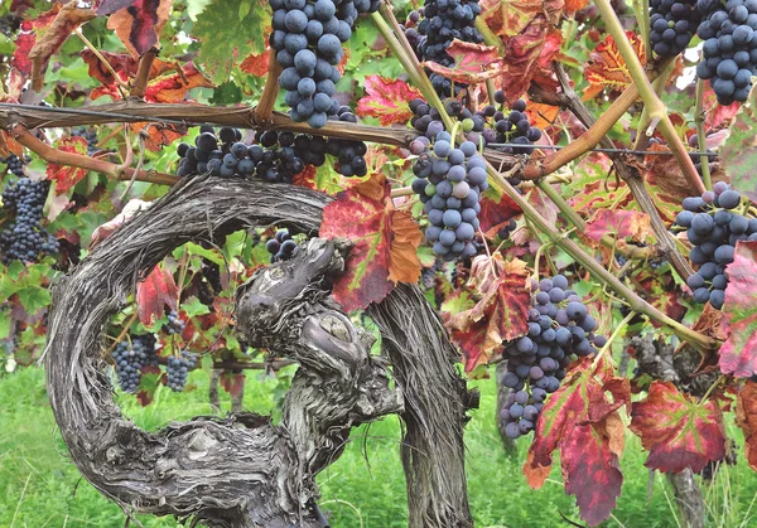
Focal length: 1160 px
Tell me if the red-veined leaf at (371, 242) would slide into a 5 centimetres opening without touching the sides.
no
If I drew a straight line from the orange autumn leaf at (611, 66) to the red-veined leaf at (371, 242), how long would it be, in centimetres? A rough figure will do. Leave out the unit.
37
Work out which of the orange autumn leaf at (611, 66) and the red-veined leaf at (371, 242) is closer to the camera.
red-veined leaf
